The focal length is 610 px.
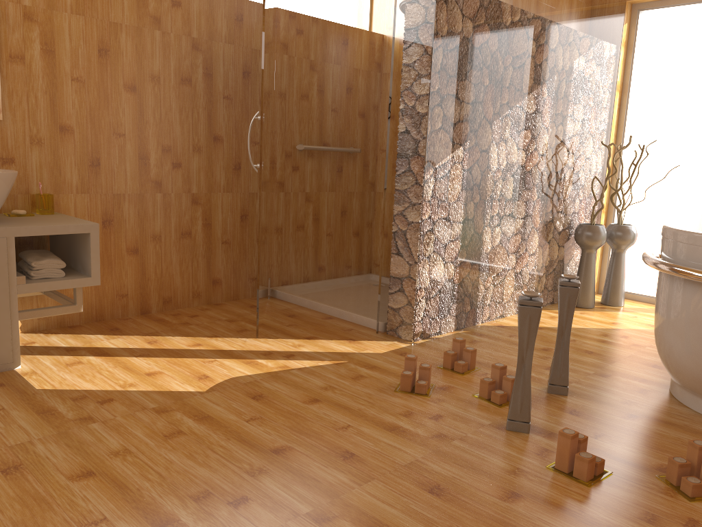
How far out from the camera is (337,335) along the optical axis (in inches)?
122

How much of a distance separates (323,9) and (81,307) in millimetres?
2548

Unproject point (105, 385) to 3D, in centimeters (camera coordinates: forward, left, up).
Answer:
(230, 93, -46)

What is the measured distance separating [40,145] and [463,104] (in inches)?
79.1

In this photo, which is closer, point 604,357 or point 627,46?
point 604,357

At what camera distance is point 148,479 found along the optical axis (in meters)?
1.67

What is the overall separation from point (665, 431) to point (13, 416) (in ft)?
7.31

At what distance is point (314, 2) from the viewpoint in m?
3.97

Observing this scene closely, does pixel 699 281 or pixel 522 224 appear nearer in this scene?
pixel 699 281

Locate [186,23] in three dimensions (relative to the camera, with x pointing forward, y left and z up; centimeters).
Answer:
(323, 87, 127)

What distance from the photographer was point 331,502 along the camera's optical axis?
5.24 feet

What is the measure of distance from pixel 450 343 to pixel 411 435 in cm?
109

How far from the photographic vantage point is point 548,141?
11.8 feet

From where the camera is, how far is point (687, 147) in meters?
3.98

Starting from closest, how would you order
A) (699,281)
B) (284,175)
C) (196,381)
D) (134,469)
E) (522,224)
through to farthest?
(134,469)
(699,281)
(196,381)
(522,224)
(284,175)

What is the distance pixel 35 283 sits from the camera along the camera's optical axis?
243 cm

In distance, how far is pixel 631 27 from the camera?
4.12 m

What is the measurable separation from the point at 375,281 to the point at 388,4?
1937mm

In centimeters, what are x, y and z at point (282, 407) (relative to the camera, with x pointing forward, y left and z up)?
(218, 24, -52)

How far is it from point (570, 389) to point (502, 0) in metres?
1.93

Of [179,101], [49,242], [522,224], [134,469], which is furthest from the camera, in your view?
[522,224]

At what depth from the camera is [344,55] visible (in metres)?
4.03

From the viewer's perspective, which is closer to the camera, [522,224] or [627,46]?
[522,224]
